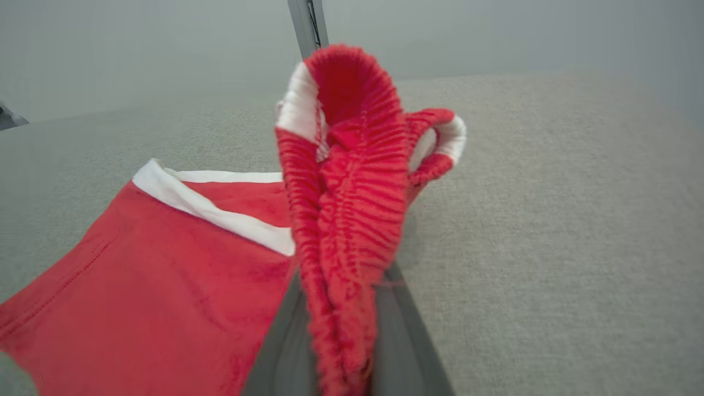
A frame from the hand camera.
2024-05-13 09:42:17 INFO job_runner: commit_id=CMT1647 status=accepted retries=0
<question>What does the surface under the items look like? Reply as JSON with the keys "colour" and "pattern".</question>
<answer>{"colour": "grey", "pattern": "plain"}</answer>
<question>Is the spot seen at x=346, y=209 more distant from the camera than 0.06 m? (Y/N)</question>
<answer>Y</answer>
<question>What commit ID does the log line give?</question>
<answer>CMT1647</answer>
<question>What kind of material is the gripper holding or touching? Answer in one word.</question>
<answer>Fabric</answer>
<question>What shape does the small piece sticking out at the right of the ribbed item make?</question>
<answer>A small loop</answer>
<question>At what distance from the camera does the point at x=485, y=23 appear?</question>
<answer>0.480 m</answer>
